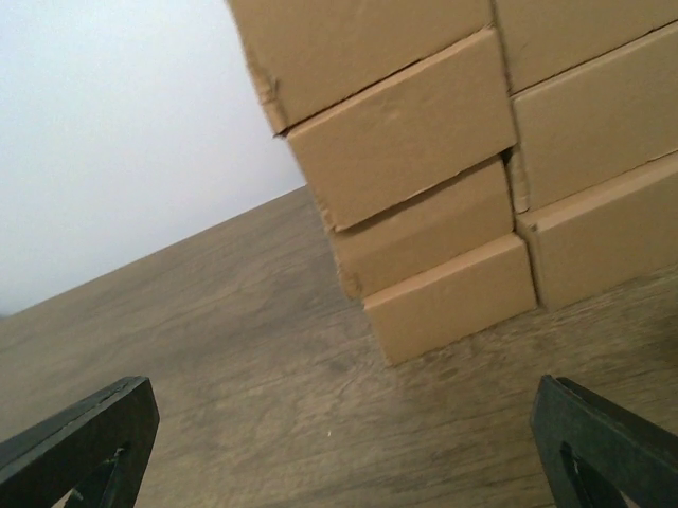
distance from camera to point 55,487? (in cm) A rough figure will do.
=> 6 centimetres
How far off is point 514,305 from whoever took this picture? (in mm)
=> 233 millimetres
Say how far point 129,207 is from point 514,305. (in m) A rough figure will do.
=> 0.49 metres
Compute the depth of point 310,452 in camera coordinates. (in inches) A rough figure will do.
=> 9 inches
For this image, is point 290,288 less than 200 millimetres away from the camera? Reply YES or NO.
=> NO
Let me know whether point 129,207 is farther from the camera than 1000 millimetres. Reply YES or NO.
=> NO
